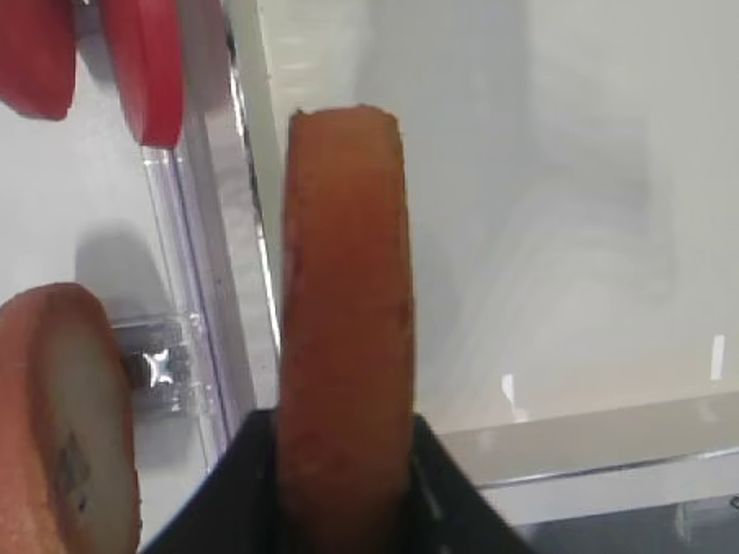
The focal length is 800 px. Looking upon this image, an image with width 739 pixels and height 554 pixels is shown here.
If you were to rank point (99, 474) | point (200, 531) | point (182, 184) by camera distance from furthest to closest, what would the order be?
point (182, 184) > point (99, 474) > point (200, 531)

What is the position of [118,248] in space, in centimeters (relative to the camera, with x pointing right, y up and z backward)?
(-8.4, 1.0, -26.5)

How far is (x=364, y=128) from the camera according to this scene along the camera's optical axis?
3.90 inches

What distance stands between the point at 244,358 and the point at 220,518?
0.20m

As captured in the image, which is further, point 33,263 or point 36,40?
point 33,263

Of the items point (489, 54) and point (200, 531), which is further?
point (489, 54)

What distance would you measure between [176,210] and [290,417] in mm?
185

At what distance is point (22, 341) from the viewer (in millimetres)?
194

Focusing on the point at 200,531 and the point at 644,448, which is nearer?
the point at 200,531

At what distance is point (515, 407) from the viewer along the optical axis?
30.0cm

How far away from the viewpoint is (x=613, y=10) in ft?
0.86

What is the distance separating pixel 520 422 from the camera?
0.993ft

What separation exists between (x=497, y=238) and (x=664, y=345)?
0.07m

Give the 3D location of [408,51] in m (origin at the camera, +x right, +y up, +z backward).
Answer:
(0.013, 0.072, -0.258)

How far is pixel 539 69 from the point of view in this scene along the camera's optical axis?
10.38 inches

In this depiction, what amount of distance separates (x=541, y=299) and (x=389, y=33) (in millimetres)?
106

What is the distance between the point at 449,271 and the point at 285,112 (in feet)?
0.26

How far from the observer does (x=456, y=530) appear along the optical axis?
0.09 m

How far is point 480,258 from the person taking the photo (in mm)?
280

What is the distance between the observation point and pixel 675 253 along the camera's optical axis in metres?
0.29

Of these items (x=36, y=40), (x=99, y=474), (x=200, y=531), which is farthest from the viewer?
(x=99, y=474)

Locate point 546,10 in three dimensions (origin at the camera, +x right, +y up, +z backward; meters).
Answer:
(0.056, 0.085, -0.259)
